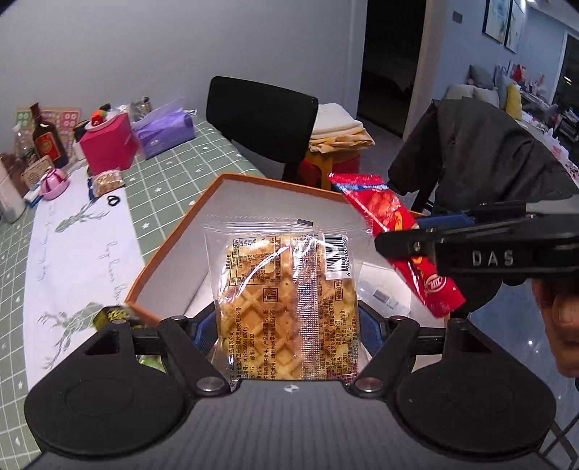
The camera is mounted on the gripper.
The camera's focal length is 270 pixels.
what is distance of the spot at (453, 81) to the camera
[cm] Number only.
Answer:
178.5
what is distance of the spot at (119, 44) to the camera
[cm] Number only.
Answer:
54.6
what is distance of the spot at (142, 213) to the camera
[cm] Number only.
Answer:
47.0
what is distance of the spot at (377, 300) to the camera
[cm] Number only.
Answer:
34.1
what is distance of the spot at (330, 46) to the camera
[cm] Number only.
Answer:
99.0
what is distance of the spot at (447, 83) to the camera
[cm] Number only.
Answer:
175.3
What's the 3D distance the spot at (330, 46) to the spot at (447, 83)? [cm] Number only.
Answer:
148.5
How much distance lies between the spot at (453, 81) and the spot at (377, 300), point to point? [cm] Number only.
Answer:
250.2
